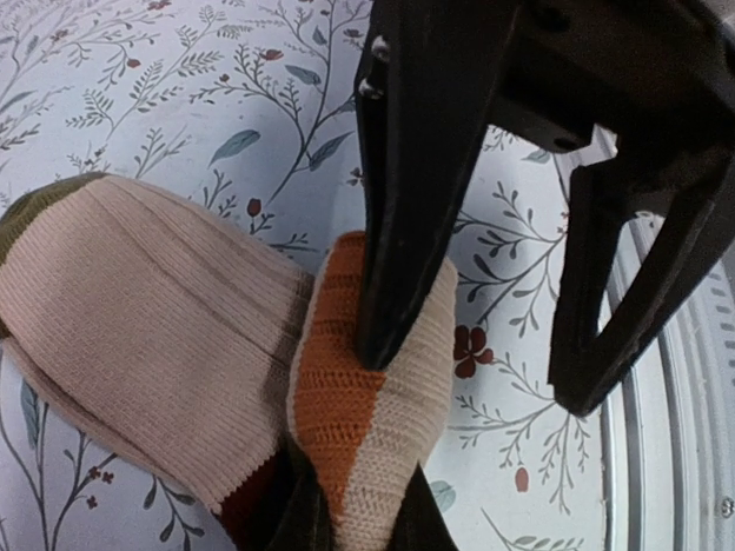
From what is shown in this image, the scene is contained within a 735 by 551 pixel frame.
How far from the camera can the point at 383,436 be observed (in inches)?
2.94

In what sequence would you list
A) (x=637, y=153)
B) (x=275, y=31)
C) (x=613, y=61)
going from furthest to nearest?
(x=275, y=31), (x=637, y=153), (x=613, y=61)

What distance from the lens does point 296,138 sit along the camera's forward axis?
166 mm

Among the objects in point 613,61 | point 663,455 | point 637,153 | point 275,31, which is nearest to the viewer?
point 613,61

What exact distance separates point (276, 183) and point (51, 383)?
0.360 ft

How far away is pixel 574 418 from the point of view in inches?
5.07

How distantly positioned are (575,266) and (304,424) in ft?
0.273

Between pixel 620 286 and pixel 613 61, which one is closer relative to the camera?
pixel 613 61

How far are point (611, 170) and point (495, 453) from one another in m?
0.096

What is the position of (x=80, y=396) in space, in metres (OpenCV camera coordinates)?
(-0.083, 0.035, 0.093)

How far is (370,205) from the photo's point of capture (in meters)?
0.092

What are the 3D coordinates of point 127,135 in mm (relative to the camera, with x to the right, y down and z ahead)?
(-108, -63, 152)

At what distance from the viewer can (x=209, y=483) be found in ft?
0.285

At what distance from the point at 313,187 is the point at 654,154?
12.0cm

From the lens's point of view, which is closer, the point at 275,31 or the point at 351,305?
the point at 351,305

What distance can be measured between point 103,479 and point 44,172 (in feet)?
0.439

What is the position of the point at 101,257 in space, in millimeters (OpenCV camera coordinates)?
(-84, -6, 108)

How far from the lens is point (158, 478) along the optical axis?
9.8 cm

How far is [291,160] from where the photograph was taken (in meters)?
0.159

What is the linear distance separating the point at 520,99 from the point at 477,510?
122 millimetres

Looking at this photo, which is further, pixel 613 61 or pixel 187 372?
pixel 187 372

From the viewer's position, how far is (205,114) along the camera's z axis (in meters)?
0.164

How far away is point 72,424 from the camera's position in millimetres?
98
